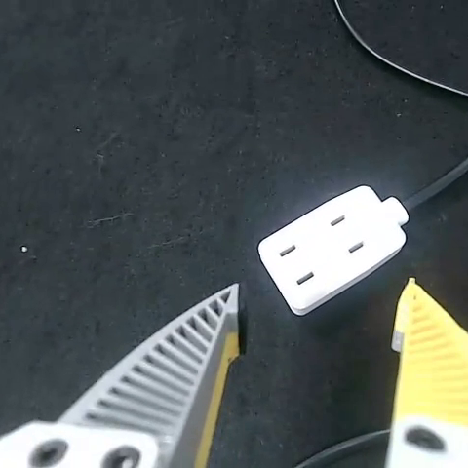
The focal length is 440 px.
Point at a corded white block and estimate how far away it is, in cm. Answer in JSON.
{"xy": [332, 246], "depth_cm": 16.0}
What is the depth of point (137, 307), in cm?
17.9
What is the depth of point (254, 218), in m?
0.185
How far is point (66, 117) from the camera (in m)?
0.207
